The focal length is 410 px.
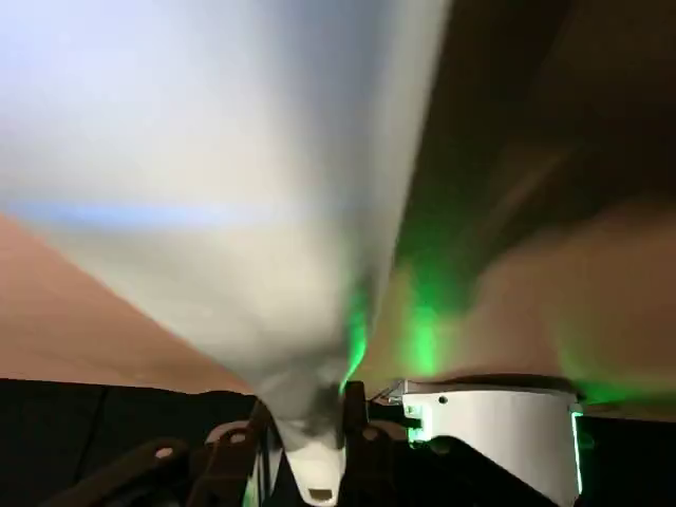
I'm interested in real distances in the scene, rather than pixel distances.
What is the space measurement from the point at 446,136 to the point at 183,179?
72mm

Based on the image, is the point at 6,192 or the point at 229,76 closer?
the point at 229,76

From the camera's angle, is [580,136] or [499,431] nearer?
[580,136]

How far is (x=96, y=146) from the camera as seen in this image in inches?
4.38

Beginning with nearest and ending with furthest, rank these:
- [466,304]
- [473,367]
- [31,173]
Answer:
1. [31,173]
2. [466,304]
3. [473,367]

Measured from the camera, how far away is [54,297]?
0.784 feet

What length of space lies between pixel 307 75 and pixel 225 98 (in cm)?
1.8

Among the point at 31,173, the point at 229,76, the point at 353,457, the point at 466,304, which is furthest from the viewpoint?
the point at 466,304

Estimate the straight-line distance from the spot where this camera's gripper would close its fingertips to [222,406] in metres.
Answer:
0.506

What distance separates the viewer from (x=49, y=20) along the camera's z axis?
87mm

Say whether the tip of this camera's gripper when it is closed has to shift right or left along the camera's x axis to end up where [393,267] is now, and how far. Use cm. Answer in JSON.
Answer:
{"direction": "right", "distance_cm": 3.3}

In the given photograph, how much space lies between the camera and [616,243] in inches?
6.02

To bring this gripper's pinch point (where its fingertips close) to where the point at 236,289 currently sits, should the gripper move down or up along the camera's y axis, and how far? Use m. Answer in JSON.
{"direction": "up", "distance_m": 0.043}

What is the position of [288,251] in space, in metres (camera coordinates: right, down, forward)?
(-0.016, -0.001, 0.126)

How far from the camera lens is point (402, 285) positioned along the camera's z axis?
0.650ft

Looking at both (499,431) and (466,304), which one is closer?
(466,304)

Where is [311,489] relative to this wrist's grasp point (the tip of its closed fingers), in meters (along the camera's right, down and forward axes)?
(-0.002, 0.036, 0.001)

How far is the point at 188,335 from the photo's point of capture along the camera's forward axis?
17.9cm

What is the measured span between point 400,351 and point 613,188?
20.8 centimetres

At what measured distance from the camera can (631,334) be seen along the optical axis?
0.245m

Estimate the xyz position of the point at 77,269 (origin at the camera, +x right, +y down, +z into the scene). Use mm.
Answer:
(-131, 7, 204)

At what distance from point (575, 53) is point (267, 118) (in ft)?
0.221

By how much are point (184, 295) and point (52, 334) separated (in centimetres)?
23.3

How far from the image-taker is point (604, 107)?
0.320 ft

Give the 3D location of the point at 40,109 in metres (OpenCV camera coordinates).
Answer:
(-0.079, -0.038, 0.107)

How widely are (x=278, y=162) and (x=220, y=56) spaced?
0.124ft

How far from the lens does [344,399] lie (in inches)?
5.18
